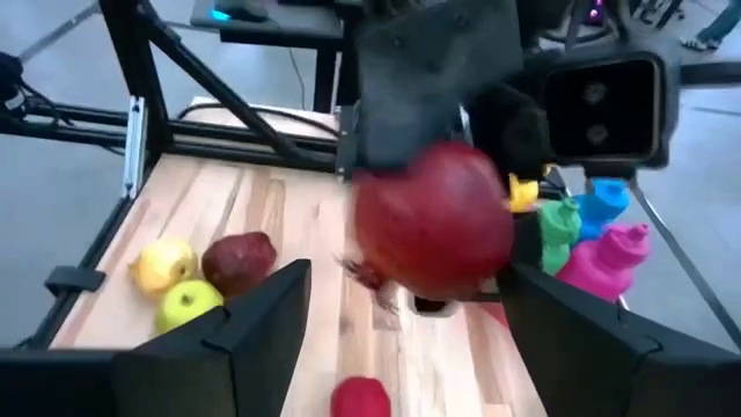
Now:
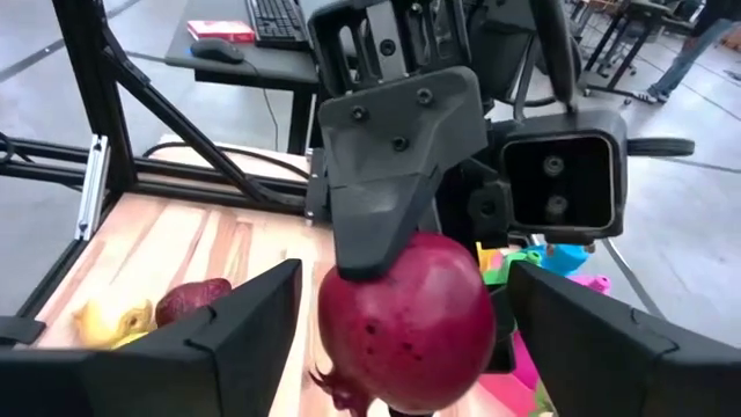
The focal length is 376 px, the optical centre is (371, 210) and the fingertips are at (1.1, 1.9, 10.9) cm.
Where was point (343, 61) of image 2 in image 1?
out of view
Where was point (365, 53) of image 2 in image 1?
out of view
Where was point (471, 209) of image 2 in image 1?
[506, 139]
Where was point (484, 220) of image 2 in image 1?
[519, 151]
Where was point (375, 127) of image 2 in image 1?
[411, 53]
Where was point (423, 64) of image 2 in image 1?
out of view
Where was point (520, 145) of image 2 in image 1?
[561, 73]
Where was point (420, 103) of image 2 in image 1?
[456, 26]
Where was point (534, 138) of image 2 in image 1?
[577, 65]
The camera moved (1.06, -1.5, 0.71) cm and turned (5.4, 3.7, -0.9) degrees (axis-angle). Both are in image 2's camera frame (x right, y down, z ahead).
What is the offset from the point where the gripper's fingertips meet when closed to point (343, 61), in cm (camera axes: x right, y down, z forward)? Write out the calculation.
Match in image 1: out of view, so can't triangulate
Depth by eye ~ 14.8 cm
Right of the camera = (x - centre x) * depth / focal length = (343 - 371) * 14.8 / 376 = -1.1 cm
Down from the camera = (y - centre y) * depth / focal length = (61 - 210) * 14.8 / 376 = -5.9 cm
From the fingertips = (right, down, depth) - fingertips = (-1.1, -5.9, 14.8) - (1.1, 1.9, 10.9) = (-2.2, -7.8, 3.9) cm
Is that point where the fingertips would close? no
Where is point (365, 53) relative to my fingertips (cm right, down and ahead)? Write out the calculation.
Match in image 1: out of view, so can't triangulate
Depth by eye ~ 14.8 cm
Right of the camera = (x - centre x) * depth / focal length = (365 - 371) * 14.8 / 376 = -0.2 cm
Down from the camera = (y - centre y) * depth / focal length = (53 - 210) * 14.8 / 376 = -6.2 cm
From the fingertips = (right, down, depth) - fingertips = (-0.2, -6.2, 14.8) - (1.1, 1.9, 10.9) = (-1.3, -8.1, 3.9) cm
Is that point where the fingertips would close? no
